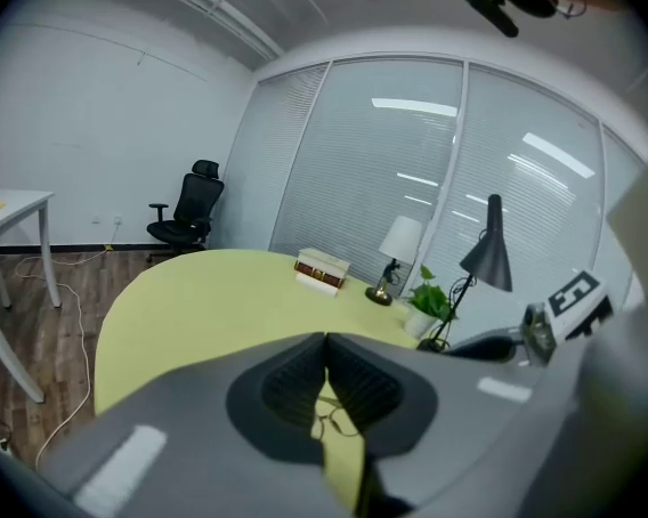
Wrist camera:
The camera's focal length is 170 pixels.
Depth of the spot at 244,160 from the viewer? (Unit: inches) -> 62.1
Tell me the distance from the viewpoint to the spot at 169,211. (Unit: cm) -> 158.1
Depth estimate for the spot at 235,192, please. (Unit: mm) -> 1667
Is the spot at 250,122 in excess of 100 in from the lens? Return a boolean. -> False
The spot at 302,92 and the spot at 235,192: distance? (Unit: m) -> 1.219
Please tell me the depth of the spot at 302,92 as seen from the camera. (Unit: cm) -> 115.9
